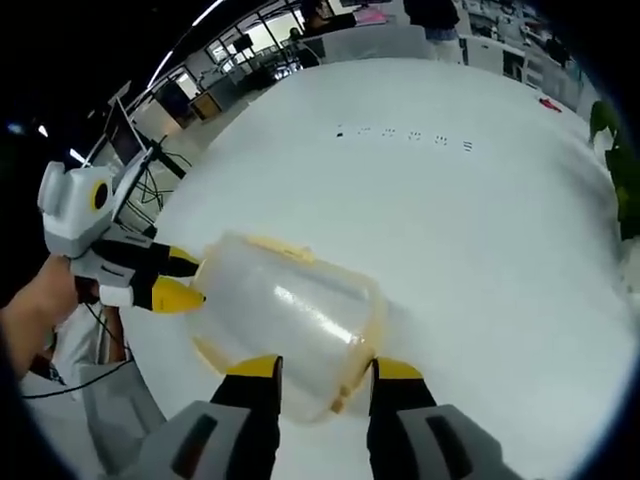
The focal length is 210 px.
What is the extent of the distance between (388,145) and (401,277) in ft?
0.645

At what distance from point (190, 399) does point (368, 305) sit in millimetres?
290

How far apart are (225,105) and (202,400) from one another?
4.758m

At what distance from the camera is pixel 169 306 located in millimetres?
126

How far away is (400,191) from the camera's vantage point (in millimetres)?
227

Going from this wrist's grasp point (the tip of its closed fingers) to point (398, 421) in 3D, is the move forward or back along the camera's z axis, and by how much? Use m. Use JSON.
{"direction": "back", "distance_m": 0.080}

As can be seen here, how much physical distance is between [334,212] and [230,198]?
0.691 ft

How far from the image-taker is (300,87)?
1.671ft

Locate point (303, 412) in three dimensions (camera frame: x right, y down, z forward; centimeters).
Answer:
(-1.7, 14.8, 15.8)

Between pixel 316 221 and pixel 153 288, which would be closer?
pixel 153 288

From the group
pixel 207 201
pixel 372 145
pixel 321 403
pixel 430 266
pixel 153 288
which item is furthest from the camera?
pixel 207 201

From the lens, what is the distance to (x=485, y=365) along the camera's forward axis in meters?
0.126

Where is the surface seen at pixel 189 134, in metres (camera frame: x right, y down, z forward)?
(-2.790, -2.563, 3.246)

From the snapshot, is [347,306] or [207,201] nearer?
[347,306]

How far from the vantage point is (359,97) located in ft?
1.173

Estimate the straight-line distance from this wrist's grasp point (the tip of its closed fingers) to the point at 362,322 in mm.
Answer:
55

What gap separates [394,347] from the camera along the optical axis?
6.54 inches

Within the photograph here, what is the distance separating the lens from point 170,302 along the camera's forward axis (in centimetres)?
12.8

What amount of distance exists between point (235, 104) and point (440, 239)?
4423 mm

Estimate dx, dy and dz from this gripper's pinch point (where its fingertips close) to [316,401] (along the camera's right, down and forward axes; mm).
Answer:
(-16, 78, 31)

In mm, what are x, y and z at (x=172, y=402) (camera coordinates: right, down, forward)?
(-249, 245, 218)

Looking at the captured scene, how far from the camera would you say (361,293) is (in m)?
0.189

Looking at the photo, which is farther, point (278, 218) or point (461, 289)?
point (278, 218)

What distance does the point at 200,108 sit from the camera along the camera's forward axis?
3.081 m

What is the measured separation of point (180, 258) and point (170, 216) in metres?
0.367

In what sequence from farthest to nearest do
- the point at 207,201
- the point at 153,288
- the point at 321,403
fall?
the point at 207,201
the point at 321,403
the point at 153,288

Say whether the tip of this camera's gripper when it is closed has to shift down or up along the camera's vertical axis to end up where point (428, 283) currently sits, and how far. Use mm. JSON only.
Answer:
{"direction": "up", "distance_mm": 29}
